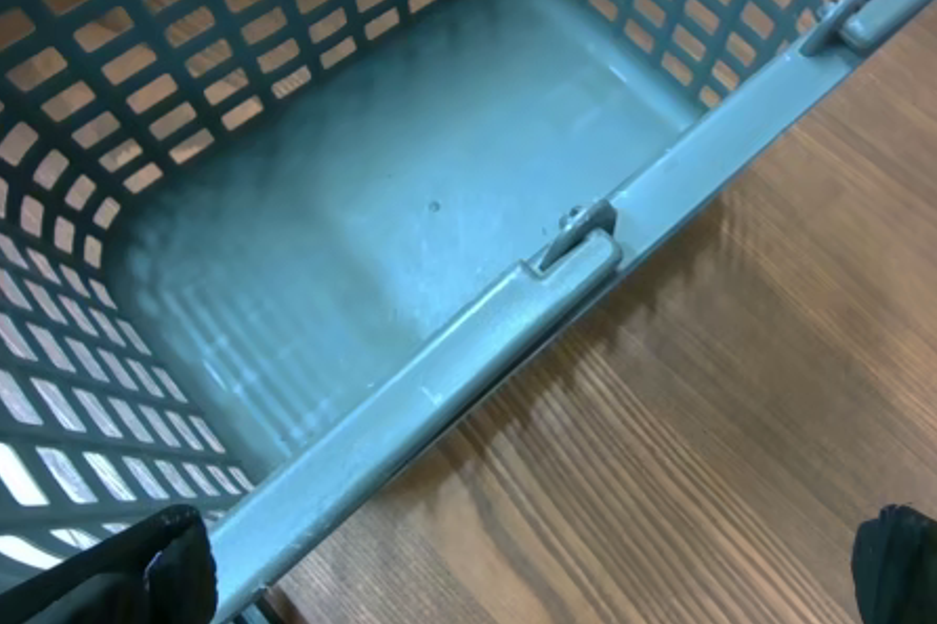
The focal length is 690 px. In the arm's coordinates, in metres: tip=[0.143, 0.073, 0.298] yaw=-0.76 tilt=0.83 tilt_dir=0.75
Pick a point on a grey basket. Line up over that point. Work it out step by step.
Grey basket: at (498, 322)
Where the gripper would land: (504, 559)
Offset right in the image ≈ -0.007 m
Offset up in the image ≈ 0.051 m
Image right, in the arm's axes = (cos(yaw), sin(yaw)) = (cos(-0.76), sin(-0.76)) = (0.725, -0.689)
Image up, in the arm's axes = (-sin(yaw), cos(yaw)) = (0.689, 0.725)
Move = offset right × image right + offset up × image up = -0.007 × (0.725, -0.689) + 0.051 × (0.689, 0.725) = (0.030, 0.042) m
New position = tip + move = (0.143, 0.073) + (0.030, 0.042) = (0.173, 0.115) m
Length of the move = √(0.030² + 0.042²) = 0.052 m
Already lined up (within 0.02 m)? 0.052 ≥ 0.02, so no
